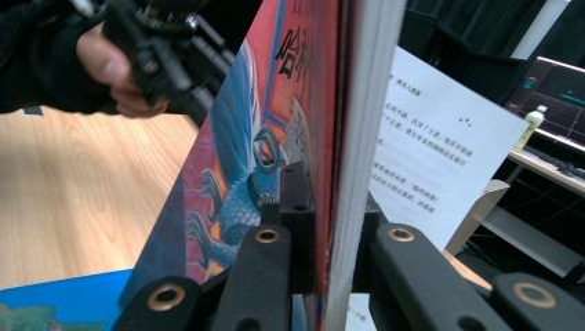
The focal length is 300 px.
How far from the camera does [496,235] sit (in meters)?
1.849

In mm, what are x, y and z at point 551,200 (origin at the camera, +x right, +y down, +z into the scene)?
(1418, 187, 1620)

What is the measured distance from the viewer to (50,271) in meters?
0.251

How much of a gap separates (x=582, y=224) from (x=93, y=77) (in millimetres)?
2159

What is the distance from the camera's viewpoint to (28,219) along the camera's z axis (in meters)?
0.284

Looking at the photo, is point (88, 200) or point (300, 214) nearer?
point (300, 214)

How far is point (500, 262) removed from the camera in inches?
73.62

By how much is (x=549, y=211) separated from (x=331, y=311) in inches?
83.65

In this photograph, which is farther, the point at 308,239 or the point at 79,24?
the point at 79,24

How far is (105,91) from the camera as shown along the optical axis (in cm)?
25.4

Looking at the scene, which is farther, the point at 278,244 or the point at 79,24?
the point at 79,24

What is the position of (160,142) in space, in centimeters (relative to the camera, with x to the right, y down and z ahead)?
(-21.6, -3.9, 49.5)

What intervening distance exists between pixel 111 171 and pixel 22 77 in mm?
156

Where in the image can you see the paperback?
[276,138]

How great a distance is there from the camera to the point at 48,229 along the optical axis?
284mm

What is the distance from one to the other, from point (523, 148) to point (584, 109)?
334 millimetres

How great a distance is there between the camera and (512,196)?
5.667 feet

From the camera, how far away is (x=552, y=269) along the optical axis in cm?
158.5
